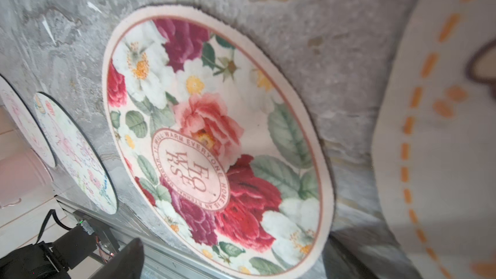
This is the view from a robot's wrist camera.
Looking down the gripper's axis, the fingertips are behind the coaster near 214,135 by 34 millimeters.
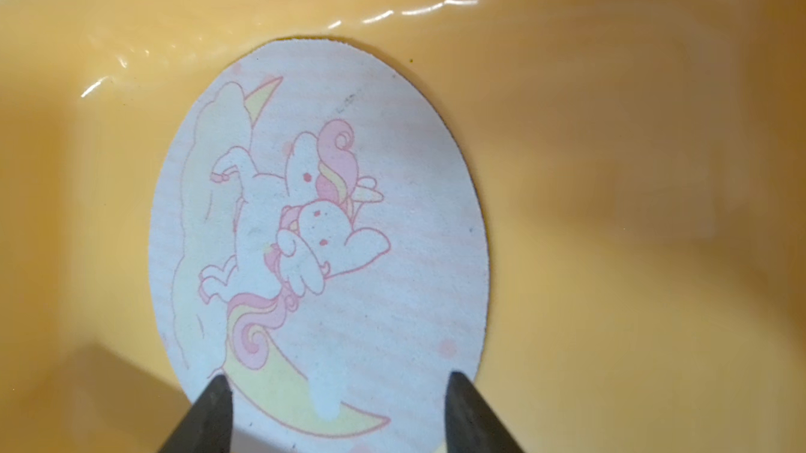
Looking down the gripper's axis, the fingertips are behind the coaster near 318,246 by 76 millimeters.
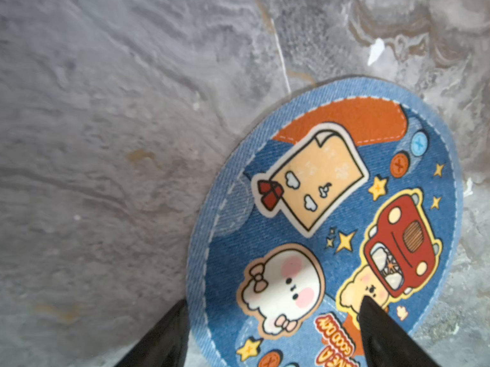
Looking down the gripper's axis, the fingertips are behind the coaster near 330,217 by 28 millimeters.
